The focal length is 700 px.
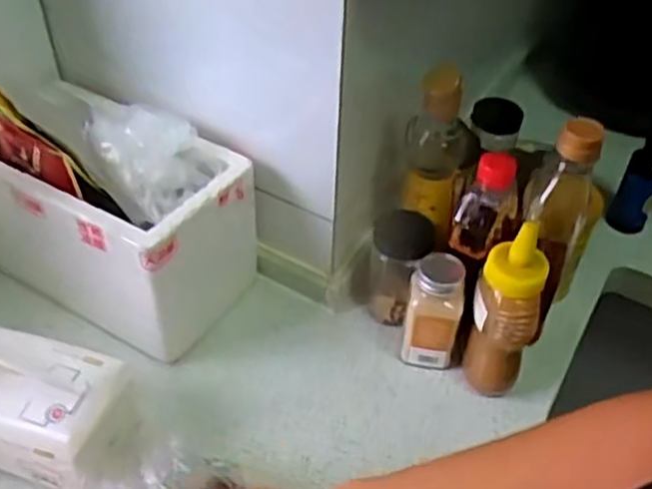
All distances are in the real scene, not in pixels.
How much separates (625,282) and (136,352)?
0.548 metres

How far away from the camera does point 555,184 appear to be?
0.588 metres

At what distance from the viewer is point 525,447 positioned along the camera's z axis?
385 millimetres

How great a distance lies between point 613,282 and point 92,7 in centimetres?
64.2

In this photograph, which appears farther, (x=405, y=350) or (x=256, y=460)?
(x=405, y=350)

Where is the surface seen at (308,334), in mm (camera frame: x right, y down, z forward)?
(-18, 92, 713)

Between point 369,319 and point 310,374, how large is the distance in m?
0.093

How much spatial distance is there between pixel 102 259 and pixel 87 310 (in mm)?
114

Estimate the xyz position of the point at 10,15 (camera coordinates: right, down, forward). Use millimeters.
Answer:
(-321, -233, 714)

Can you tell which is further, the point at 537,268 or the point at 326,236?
the point at 326,236

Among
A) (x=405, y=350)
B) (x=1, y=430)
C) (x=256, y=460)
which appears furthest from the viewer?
(x=405, y=350)

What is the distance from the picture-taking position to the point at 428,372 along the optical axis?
2.230 ft

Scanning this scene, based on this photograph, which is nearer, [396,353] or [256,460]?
[256,460]

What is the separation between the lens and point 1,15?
2.327ft

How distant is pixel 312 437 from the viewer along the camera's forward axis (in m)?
0.628

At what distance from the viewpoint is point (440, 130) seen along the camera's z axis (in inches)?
25.25

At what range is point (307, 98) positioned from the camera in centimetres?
73.8

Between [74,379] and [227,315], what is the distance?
188mm

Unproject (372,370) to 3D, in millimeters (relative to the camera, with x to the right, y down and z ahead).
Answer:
(45, 122, 676)

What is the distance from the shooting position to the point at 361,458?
0.617 m

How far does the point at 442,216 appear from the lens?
0.694m

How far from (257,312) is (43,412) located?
24.5cm

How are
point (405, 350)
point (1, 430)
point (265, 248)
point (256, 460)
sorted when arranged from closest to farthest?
point (1, 430)
point (256, 460)
point (405, 350)
point (265, 248)
